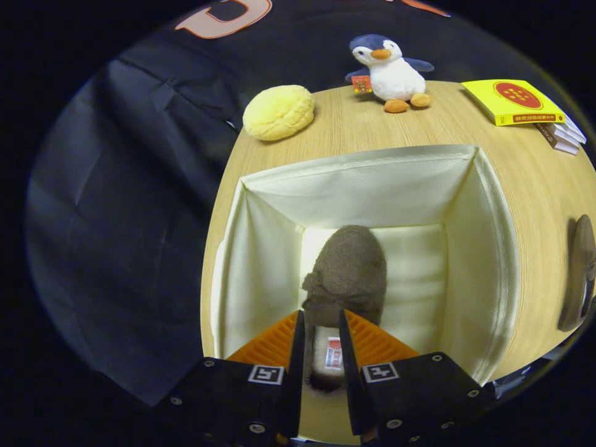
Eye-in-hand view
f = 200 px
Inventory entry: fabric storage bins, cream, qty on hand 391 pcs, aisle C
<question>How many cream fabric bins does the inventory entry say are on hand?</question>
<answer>391 pcs</answer>
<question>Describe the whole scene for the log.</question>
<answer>A two-fingered gripper with orange pads is reaching over a cream fabric bin on a light wood table, with a brown fuzzy item below it. A penguin plush, a yellow rounded object and a yellow book or box sit around the bin. Black cloth hangs behind and to the left.</answer>
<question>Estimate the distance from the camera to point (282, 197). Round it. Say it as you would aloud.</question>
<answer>twenty centimetres</answer>
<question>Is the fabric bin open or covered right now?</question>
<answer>It's open at the top, with no cover on it.</answer>
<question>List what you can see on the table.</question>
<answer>A cream fabric bin with a brown fuzzy slipper-like item in it, a penguin plush, a yellow rounded object, a yellow book or box with something under it, and a dark curved object at the right edge.</answer>
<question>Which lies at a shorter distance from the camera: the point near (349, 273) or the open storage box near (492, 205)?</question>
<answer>the open storage box</answer>
